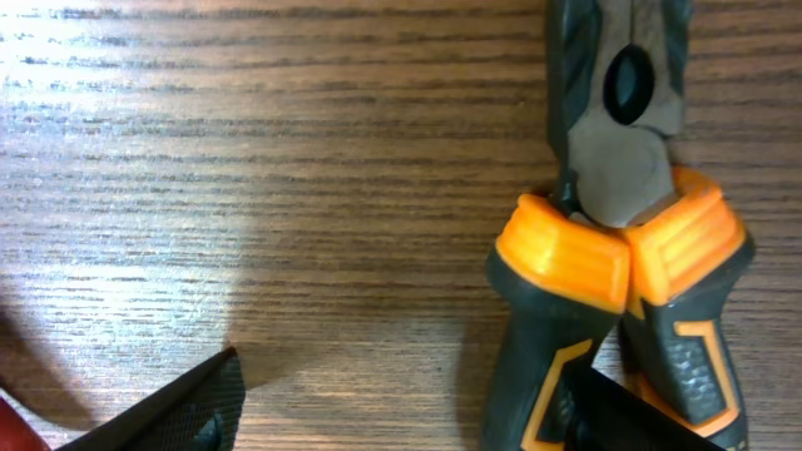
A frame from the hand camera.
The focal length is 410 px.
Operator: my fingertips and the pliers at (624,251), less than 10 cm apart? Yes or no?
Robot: yes
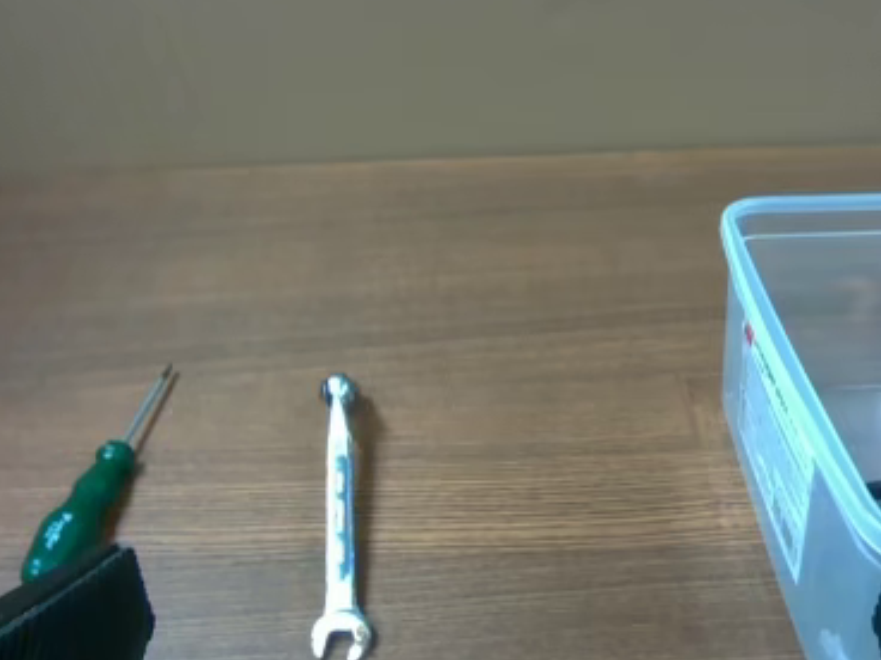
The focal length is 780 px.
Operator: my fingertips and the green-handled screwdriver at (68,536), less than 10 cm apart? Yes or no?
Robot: no
